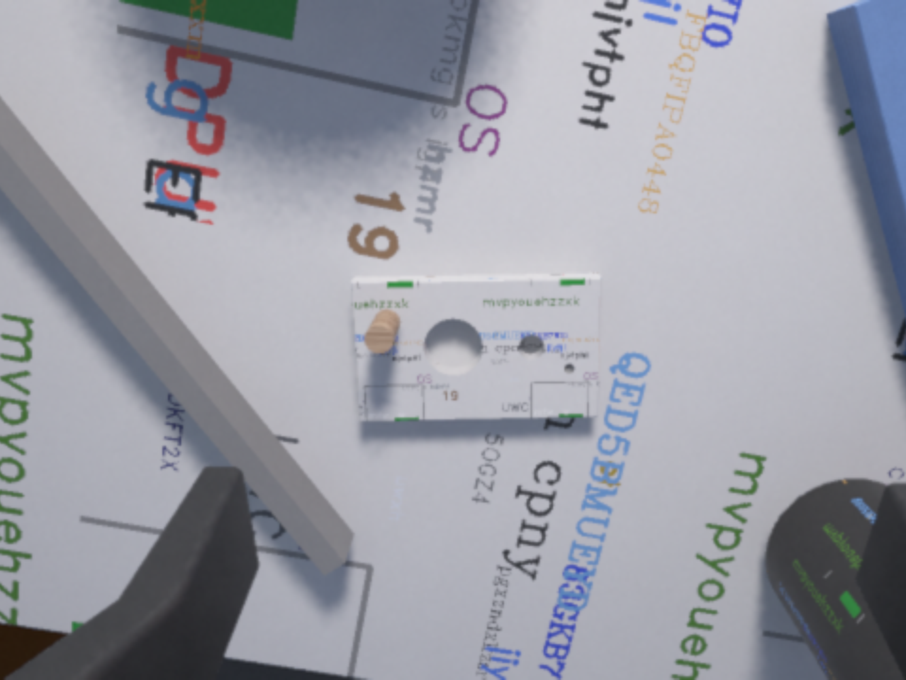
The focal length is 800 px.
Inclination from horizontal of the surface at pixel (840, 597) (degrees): 90
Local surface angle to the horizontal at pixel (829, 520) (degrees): 90
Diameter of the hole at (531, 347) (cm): 1
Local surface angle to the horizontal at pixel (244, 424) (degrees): 89
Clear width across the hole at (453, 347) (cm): 2
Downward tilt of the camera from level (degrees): 74
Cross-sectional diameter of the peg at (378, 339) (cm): 1
